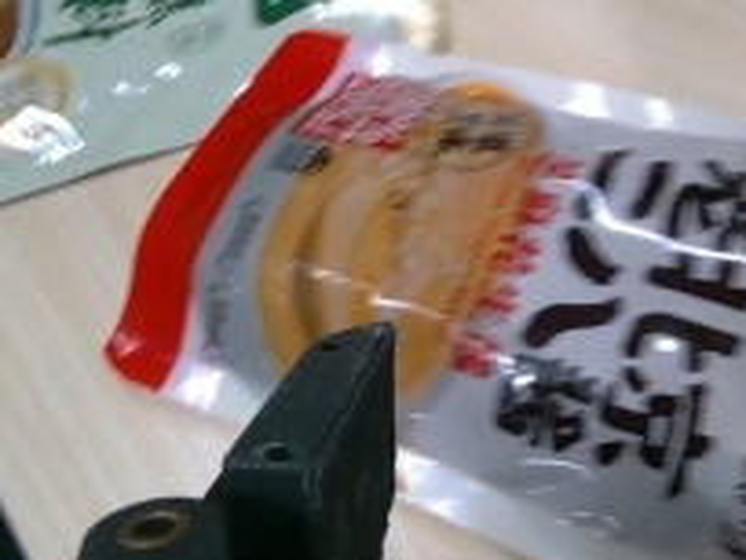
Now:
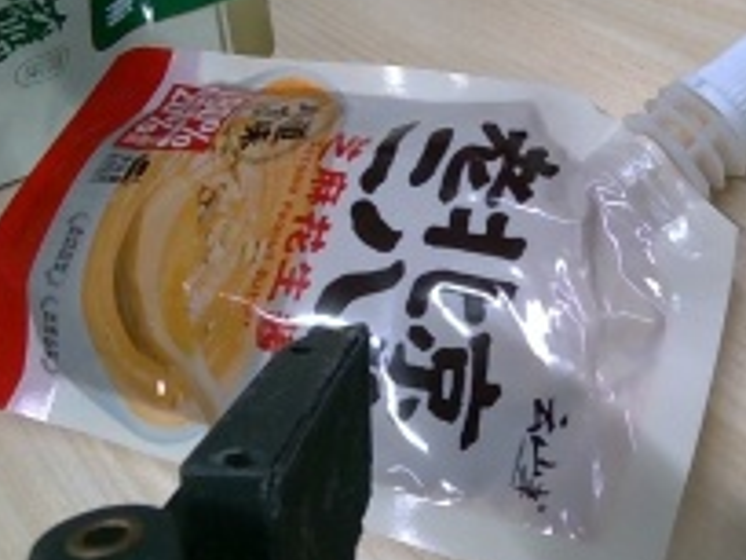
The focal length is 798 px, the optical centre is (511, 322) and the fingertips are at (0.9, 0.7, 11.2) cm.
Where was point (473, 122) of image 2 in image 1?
[693, 157]
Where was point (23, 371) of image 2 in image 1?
[180, 356]
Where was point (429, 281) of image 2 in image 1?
[648, 322]
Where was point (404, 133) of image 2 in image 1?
[615, 160]
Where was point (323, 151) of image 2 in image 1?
[531, 169]
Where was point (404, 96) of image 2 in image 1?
[609, 119]
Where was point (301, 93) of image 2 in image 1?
[495, 100]
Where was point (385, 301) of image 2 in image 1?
[598, 337]
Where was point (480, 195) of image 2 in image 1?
[709, 239]
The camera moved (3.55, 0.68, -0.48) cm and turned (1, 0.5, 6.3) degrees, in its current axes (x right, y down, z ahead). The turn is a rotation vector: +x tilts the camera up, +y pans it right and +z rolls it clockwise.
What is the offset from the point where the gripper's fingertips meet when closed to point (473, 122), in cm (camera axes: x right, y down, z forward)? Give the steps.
Match in image 1: (693, 157)
Lens distortion: small
Corrected for the turn = (693, 157) rotated by (-1, -0.5, -6.3) degrees = (667, 153)
Parallax in x = 667 - 473 = 194 px
Pixels from centre = 667 - 511 = 156 px
Depth = (focal length · move right - pixels from centre · move ahead) / parallax = (798 · 3.55 - 156 · (-0.48)) / 194 = (2832.9 - (-74.88)) / 194 = 2907.78 / 194 = 15.0 cm
Right of the camera = (x - centre x) · depth / focal length = (473 - 511) · 15.0 / 798 = -0.7 cm
Down from the camera = (y - centre y) · depth / focal length = (122 - 322) · 15.0 / 798 = -3.8 cm
From the fingertips = (right, down, depth) - fingertips = (-0.7, -3.8, 15.0) - (0.9, 0.7, 11.2) = (-1.6, -4.5, 3.8) cm
Between the fingers? no
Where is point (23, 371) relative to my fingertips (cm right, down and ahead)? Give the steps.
Match in image 1: (180, 356)
Lens distortion: small
Corrected for the turn = (180, 356) rotated by (-1, -0.5, -6.3) degrees = (178, 407)
Parallax in x = 178 - 23 = 155 px
Pixels from centre = 178 - 511 = -333 px
Depth = (focal length · move right - pixels from centre · move ahead) / parallax = (798 · 3.55 - (-333) · (-0.48)) / 155 = (2832.9 - 159.84) / 155 = 2673.06 / 155 = 17.2 cm
Right of the camera = (x - centre x) · depth / focal length = (23 - 511) · 17.2 / 798 = -10.5 cm
Down from the camera = (y - centre y) · depth / focal length = (371 - 322) · 17.2 / 798 = 1.1 cm
From the fingertips = (right, down, depth) - fingertips = (-10.5, 1.1, 17.2) - (0.9, 0.7, 11.2) = (-11.4, 0.4, 6.0) cm
Between the fingers? no
